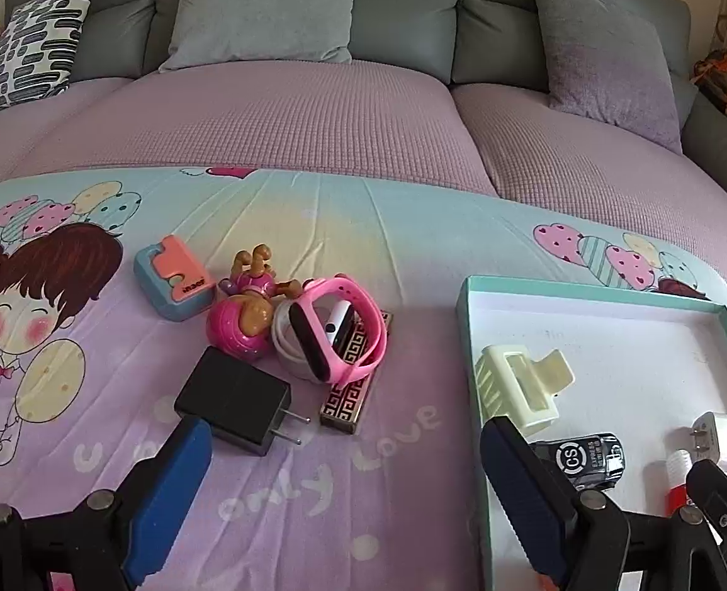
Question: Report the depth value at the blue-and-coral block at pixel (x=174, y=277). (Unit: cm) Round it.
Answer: 24

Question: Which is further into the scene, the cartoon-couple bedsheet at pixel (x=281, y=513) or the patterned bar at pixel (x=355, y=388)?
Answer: patterned bar

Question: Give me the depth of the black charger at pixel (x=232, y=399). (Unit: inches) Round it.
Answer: 7

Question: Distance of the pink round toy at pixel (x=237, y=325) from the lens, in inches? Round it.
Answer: 8

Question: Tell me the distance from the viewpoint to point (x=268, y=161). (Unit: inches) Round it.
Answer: 16

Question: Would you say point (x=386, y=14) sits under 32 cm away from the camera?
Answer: No.

